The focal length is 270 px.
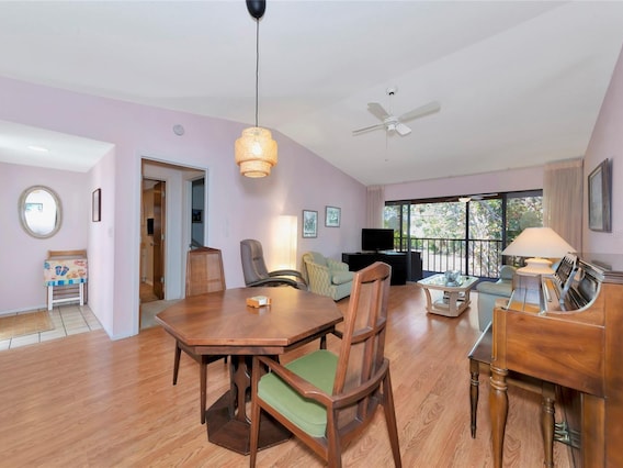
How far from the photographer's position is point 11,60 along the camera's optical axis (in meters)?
2.01

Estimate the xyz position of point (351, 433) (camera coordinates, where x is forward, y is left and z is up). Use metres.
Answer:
(1.09, -0.16, -0.80)

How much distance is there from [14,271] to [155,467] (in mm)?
3953

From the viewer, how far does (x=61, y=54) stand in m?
2.02

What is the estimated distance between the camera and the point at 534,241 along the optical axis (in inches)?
91.4

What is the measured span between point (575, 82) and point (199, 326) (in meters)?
4.17

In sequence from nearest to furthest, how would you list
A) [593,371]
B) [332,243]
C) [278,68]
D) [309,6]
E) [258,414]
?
[593,371]
[258,414]
[309,6]
[278,68]
[332,243]

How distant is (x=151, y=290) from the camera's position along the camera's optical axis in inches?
190

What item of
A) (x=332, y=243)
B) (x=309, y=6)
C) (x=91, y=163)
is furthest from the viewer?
(x=332, y=243)

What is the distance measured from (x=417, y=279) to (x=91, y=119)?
20.6 feet

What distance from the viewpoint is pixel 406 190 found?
254 inches

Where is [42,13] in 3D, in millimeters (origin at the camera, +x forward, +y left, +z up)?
(1672, 1771, 1443)

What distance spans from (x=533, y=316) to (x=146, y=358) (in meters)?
2.87

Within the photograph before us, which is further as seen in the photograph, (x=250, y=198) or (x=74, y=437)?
(x=250, y=198)

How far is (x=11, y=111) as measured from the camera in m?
2.20

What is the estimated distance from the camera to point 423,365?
2.49m

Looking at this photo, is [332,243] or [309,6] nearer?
[309,6]

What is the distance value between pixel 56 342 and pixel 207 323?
248cm

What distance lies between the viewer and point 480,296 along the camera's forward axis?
341 centimetres

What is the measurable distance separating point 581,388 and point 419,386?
1273mm

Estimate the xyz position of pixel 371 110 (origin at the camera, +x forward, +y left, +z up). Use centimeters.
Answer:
(285, -61, 129)

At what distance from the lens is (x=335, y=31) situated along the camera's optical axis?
2.15m

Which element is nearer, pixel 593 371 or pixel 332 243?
pixel 593 371
